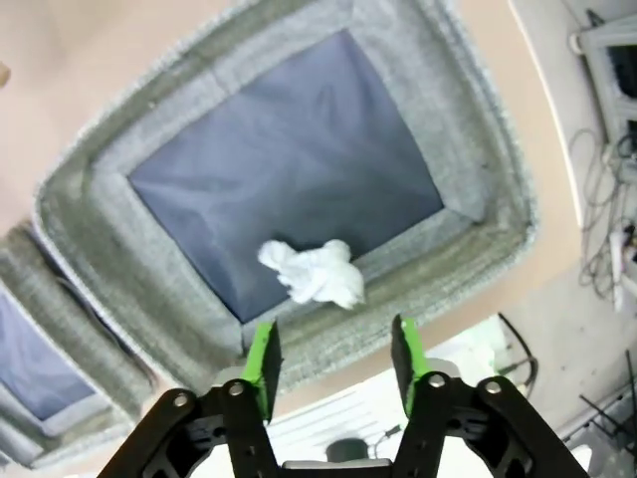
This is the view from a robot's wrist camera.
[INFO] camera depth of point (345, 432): 586 mm
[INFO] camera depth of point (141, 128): 237 mm
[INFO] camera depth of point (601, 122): 1112 mm
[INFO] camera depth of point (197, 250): 286 mm
